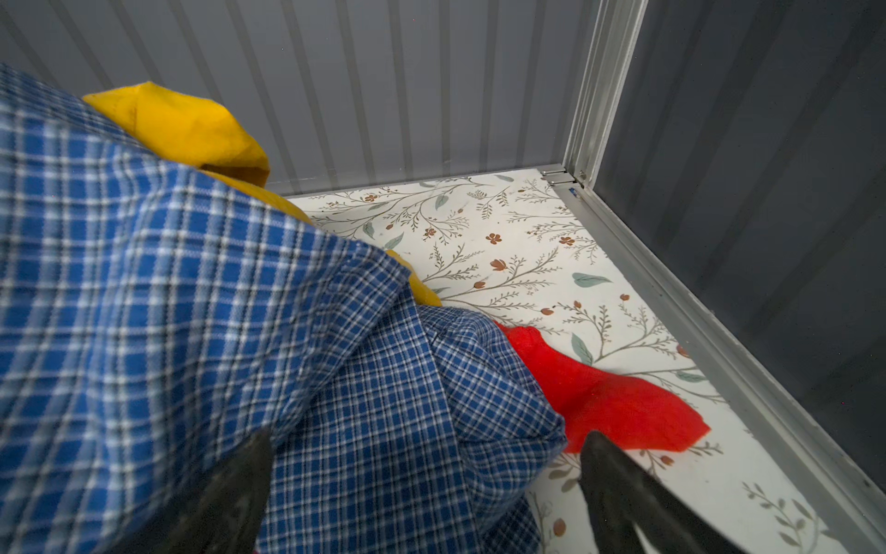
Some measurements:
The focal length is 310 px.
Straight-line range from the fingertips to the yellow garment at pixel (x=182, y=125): 0.155m.
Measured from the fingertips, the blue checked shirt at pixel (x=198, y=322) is 0.068m away.
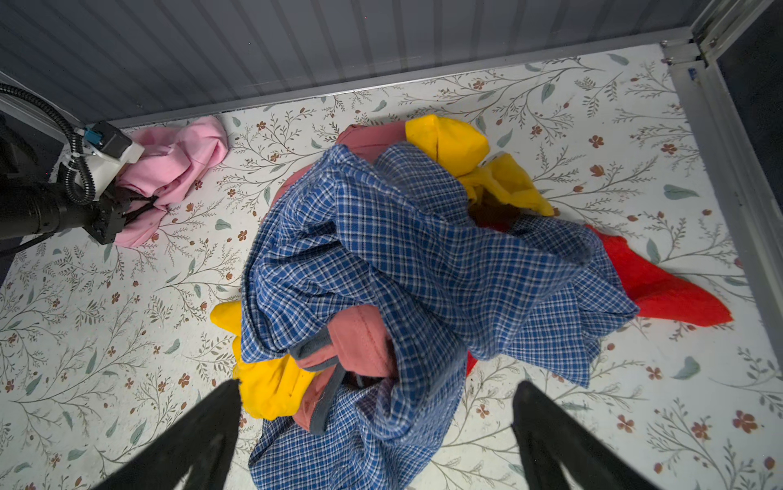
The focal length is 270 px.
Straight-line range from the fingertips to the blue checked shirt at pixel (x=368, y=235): 0.073m.
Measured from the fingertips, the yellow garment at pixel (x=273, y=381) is 0.179m away.
